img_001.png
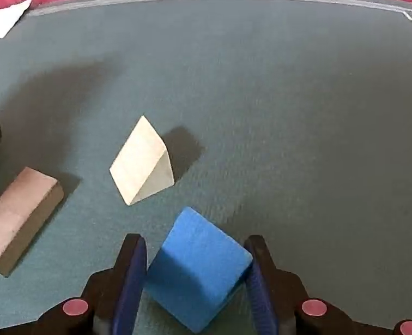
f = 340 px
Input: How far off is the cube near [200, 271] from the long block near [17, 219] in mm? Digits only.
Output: 101
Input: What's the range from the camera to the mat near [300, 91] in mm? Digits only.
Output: 228
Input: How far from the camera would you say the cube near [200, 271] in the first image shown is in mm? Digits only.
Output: 112
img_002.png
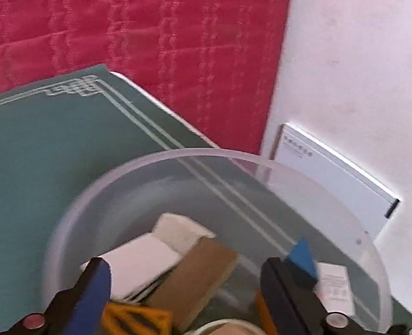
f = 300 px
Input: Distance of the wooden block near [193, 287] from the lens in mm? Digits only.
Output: 164
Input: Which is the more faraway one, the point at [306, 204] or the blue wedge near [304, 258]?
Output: point at [306, 204]
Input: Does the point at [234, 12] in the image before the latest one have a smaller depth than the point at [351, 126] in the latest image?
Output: yes
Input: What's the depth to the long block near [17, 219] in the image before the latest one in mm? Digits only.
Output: 150
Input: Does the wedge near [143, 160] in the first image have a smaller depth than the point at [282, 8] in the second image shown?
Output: yes
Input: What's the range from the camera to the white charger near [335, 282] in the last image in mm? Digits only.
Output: 180
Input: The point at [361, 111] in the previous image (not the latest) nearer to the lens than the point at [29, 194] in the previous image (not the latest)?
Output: no
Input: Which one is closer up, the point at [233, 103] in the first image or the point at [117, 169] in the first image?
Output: point at [117, 169] in the first image
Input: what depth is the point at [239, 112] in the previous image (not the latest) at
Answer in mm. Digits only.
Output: 215
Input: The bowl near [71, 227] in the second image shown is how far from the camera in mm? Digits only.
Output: 169
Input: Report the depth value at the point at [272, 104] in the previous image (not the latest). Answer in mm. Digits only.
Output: 219
